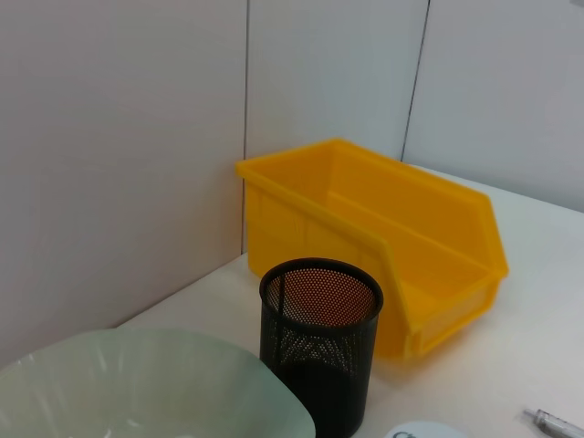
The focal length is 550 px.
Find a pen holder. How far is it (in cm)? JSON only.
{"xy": [319, 351], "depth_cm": 34.9}
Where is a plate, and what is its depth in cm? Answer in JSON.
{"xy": [137, 383], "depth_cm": 38.7}
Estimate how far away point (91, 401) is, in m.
0.377
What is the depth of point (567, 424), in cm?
40.2
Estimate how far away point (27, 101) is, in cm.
35.6
